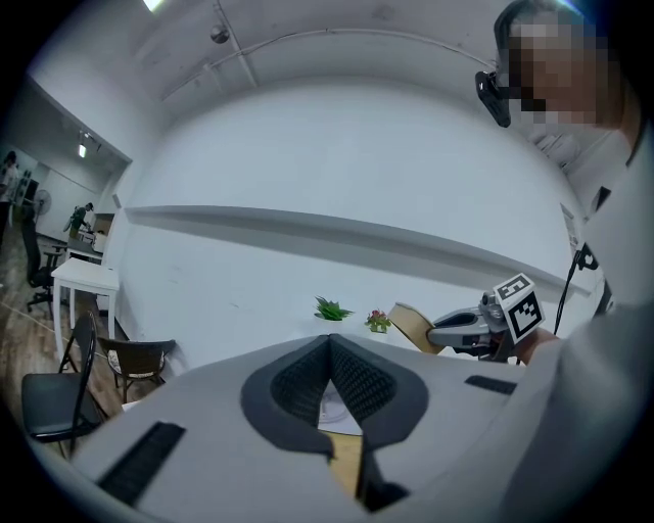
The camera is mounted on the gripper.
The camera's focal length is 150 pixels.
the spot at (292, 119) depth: 791 millimetres.
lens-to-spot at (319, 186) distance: 656 millimetres.
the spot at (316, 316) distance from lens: 538 millimetres.
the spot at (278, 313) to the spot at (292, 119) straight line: 1202 millimetres.
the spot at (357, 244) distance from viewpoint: 759 millimetres.
